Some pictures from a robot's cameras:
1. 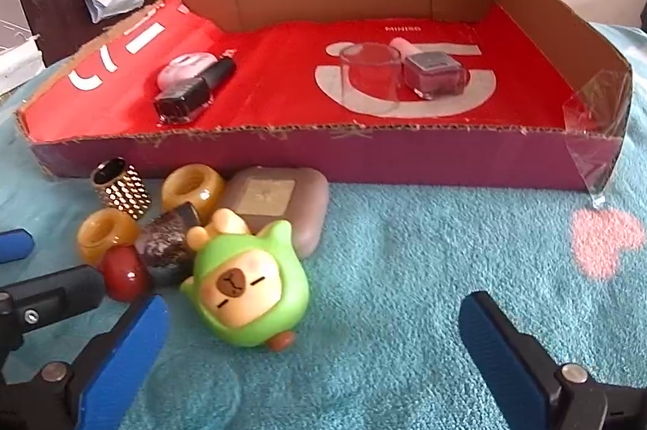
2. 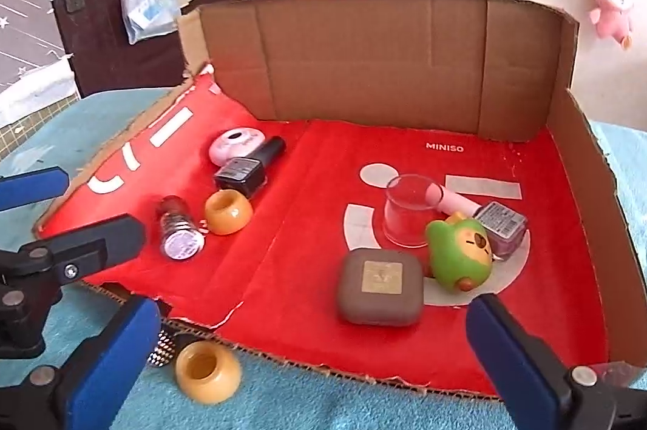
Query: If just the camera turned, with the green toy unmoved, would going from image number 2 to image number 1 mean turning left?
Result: No
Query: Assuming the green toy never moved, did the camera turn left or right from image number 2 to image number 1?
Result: Right
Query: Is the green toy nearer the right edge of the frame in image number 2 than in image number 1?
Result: Yes
